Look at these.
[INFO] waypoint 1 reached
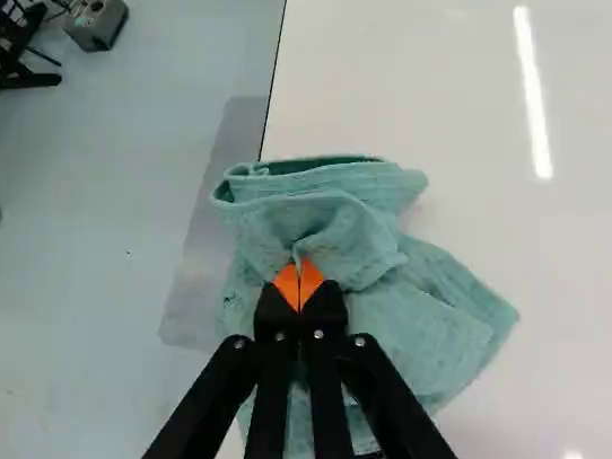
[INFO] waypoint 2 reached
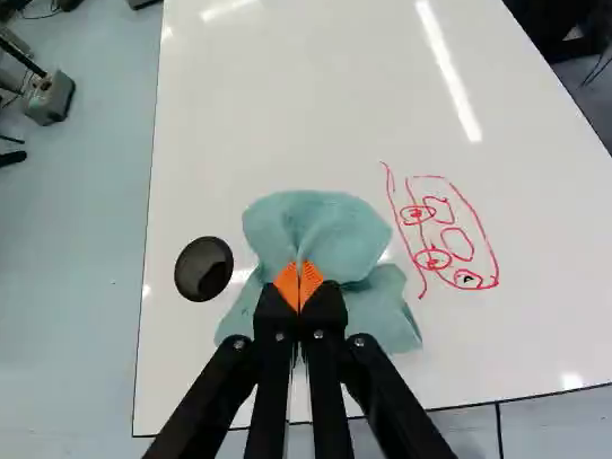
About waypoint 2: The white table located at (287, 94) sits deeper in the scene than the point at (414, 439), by 338 millimeters.
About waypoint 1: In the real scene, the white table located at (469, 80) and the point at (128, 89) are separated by 1812 millimeters, point to point.
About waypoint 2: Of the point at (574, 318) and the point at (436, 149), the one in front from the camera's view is the point at (574, 318).
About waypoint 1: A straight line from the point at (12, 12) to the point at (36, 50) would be 534 millimeters long.
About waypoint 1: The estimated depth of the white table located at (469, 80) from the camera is 246 millimeters.
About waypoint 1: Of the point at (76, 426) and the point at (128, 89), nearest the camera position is the point at (76, 426).
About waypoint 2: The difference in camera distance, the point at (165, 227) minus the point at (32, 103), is -1359 millimeters.
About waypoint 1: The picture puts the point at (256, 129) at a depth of 1205 millimeters.
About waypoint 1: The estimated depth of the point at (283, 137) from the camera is 257 millimeters.
